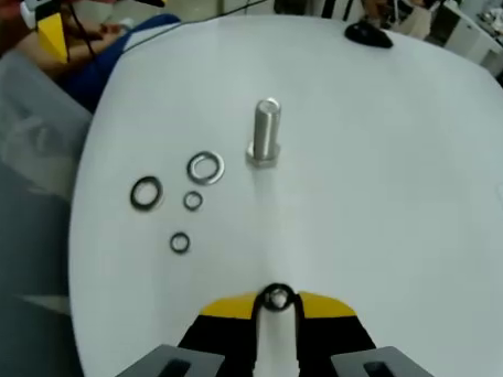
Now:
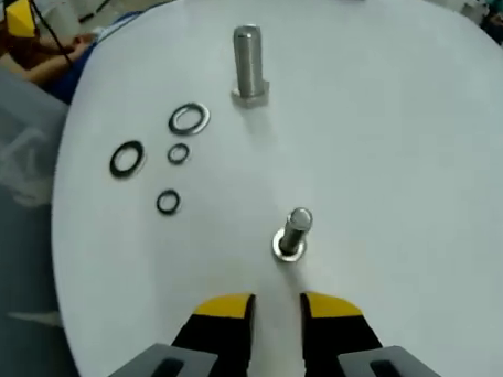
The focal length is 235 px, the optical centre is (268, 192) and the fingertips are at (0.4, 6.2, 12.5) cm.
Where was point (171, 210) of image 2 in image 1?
[182, 250]
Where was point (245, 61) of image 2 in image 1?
[262, 132]
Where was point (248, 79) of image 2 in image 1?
[262, 147]
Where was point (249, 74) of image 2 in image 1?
[264, 142]
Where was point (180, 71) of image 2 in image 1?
[202, 112]
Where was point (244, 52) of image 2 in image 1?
[262, 125]
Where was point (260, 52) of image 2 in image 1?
[277, 125]
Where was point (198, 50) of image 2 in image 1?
[221, 91]
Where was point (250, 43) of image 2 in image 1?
[270, 120]
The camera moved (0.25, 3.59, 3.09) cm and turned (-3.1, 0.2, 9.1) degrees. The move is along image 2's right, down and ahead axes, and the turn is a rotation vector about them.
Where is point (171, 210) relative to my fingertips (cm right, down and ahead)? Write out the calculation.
Match in image 1: (182, 250)
Lens distortion: too large to triangulate
Depth by eye ≈ 14.7 cm
Right of the camera ≈ -6.4 cm
Down from the camera ≈ 1.2 cm
Offset = (right, down, depth) − fingertips = (-6.4, 1.2, 14.7) − (0.4, 6.2, 12.5) = (-6.8, -5.0, 2.2) cm
Between the fingers? no
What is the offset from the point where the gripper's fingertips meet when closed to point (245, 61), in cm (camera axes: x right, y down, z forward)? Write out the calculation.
Match in image 1: (262, 132)
Lens distortion: too large to triangulate
Depth by eye ≈ 14.5 cm
Right of the camera ≈ -1.6 cm
Down from the camera ≈ -9.2 cm
Offset = (right, down, depth) − fingertips = (-1.6, -9.2, 14.5) − (0.4, 6.2, 12.5) = (-2.0, -15.4, 2.0) cm
Between the fingers? no
